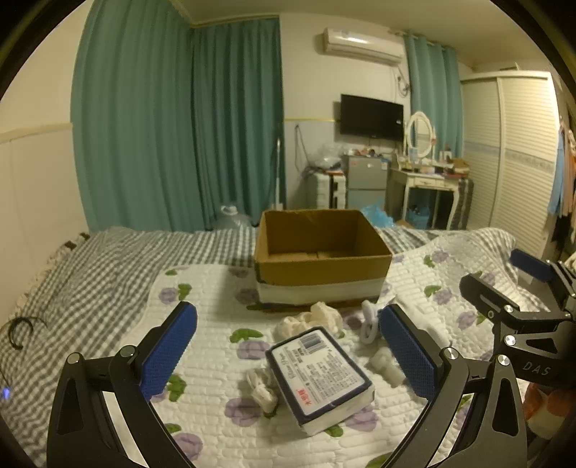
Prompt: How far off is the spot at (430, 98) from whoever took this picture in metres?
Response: 1.70 m.

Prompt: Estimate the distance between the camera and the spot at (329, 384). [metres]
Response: 0.18 m.

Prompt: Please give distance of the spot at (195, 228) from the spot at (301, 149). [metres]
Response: 1.29 m.

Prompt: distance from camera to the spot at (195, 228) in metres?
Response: 2.02 m.

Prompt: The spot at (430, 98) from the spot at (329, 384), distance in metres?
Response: 2.80 m.

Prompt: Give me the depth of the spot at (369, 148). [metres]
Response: 1.84 m.

